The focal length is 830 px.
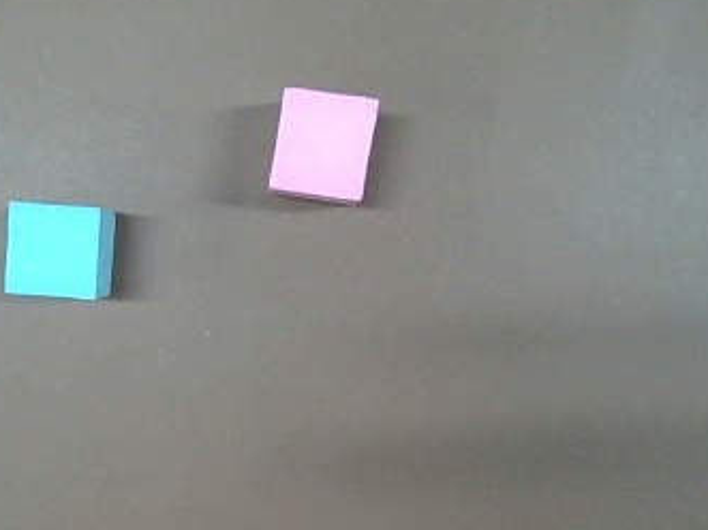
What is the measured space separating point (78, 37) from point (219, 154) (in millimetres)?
126

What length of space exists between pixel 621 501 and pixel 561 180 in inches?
9.43

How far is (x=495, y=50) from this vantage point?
23.95 inches

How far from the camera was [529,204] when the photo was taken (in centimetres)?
61.3

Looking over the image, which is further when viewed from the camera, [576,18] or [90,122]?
[576,18]

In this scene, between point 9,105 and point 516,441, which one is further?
point 516,441

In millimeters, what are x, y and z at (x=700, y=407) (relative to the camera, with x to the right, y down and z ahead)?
(251, 106, 630)

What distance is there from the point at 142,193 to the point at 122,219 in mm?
23

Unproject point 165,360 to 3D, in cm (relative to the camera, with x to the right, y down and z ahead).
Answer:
(-13.6, 6.8, 58.4)

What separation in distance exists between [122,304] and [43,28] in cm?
19.7

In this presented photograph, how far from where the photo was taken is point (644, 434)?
2.053 feet

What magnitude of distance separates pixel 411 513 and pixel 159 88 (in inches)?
13.98

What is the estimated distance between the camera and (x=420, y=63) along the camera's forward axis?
60.2 cm

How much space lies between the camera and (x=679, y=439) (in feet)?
2.063

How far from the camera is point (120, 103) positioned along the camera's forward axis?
1.897 feet

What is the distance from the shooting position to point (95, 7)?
576mm

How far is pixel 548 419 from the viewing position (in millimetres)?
617

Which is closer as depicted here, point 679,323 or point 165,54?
point 165,54

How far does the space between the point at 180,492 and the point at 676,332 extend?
0.378 m

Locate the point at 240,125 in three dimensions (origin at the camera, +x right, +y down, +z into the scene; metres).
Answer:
(-0.080, -0.096, 0.588)

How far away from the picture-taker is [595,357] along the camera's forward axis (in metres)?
0.620
